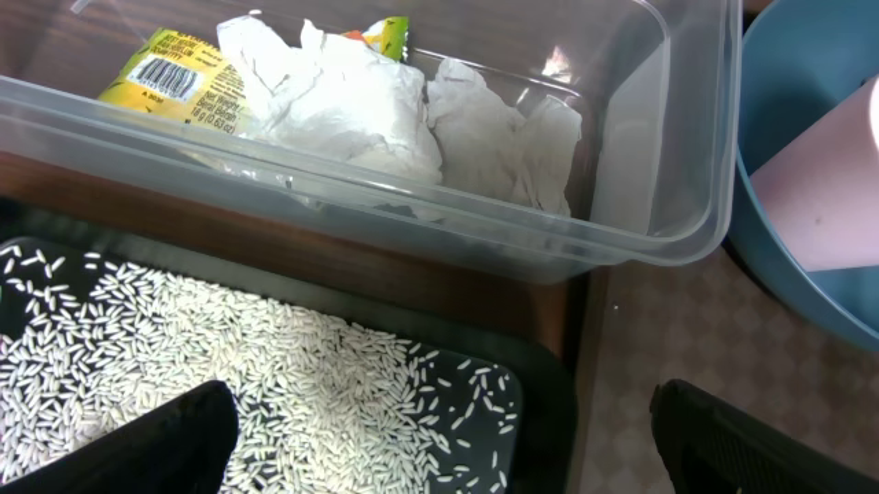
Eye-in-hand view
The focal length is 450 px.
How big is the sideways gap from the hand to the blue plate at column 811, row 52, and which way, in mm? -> right by 211 millimeters
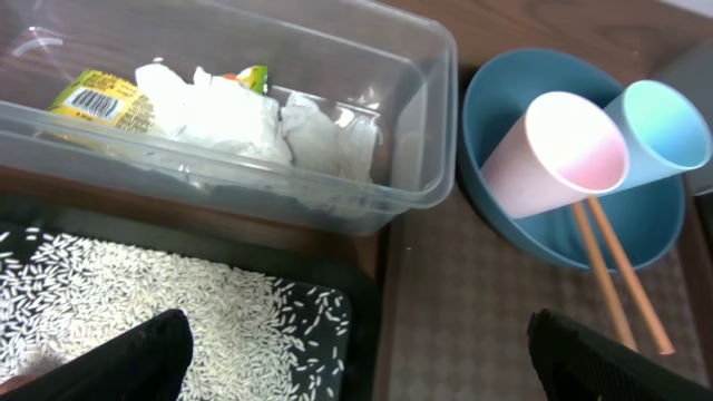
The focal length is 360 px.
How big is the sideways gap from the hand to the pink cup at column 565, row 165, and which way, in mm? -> right by 157 millimeters
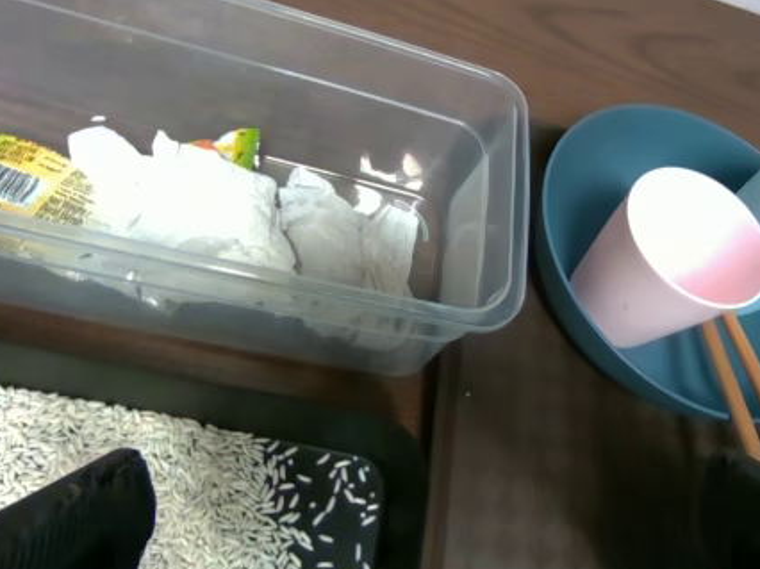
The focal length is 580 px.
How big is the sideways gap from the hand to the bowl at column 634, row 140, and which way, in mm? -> right by 138 millimeters
